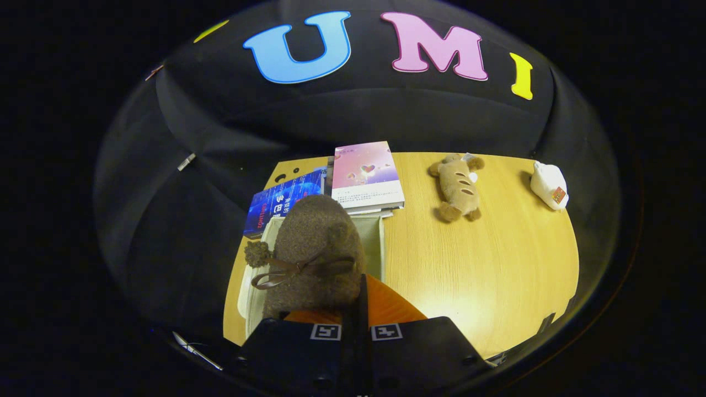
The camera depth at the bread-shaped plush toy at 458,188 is 39.6 cm.
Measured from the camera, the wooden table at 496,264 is 31.5 cm away.
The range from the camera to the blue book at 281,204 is 46.2 cm.
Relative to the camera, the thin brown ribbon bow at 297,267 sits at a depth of 12.0 cm.
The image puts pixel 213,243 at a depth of 64.5 cm.
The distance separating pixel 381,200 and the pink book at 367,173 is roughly 9.3 cm.
